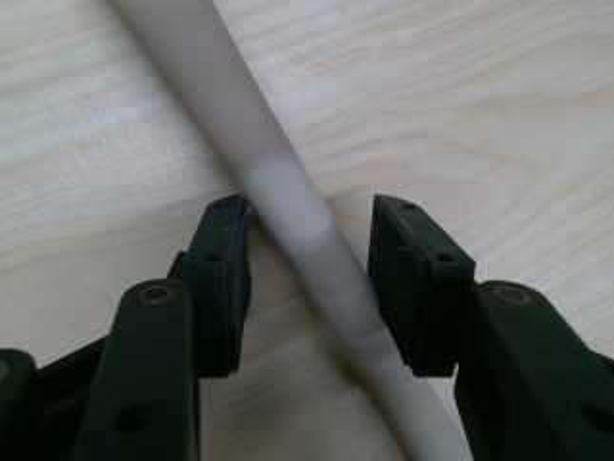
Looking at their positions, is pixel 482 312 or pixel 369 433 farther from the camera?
pixel 369 433

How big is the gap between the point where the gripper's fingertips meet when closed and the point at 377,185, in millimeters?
23

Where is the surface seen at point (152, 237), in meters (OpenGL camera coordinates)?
(-0.041, -0.002, -0.107)

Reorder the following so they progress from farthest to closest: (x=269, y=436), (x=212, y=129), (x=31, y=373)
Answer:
(x=269, y=436)
(x=212, y=129)
(x=31, y=373)

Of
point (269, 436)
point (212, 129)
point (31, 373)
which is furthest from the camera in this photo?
point (269, 436)

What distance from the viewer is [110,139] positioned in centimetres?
10.7

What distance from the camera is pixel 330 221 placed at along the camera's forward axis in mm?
94

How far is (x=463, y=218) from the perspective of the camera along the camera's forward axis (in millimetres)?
121

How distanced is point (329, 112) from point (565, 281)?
0.084 meters

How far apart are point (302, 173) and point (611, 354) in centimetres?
10.7

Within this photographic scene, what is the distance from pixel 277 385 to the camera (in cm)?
11.1

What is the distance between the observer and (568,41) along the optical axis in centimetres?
12.9

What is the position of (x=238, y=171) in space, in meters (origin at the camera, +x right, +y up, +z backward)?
(-0.015, 0.013, -0.091)

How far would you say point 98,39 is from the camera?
10.8 cm

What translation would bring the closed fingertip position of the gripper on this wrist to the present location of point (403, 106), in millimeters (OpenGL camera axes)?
(24, 37, -8)

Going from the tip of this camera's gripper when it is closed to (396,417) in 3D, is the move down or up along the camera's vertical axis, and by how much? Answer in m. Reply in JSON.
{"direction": "down", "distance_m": 0.041}

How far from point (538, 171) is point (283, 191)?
0.081m

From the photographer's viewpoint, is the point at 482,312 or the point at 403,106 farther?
the point at 403,106

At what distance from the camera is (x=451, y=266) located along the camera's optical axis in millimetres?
73

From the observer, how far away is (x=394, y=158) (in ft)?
0.390

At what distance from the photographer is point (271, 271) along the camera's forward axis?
4.40 inches

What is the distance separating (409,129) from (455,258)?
2.22 inches

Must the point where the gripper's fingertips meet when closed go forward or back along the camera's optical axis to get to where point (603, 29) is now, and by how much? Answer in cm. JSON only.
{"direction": "forward", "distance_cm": 2.0}

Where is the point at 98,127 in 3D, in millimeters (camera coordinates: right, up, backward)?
(-55, 27, -107)

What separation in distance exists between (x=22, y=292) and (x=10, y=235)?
1.5cm

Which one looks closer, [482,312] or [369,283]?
[482,312]

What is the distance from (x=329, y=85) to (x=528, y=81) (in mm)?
60
